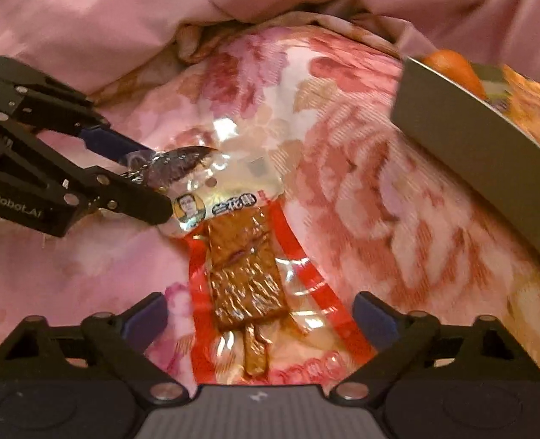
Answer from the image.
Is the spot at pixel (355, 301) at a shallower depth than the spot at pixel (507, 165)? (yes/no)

No.

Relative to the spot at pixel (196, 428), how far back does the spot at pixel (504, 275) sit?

~6.9 centimetres.

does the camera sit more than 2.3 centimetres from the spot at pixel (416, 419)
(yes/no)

Yes.

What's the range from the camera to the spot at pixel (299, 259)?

~16.4 centimetres.

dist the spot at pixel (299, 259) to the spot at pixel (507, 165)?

~11.1 centimetres.

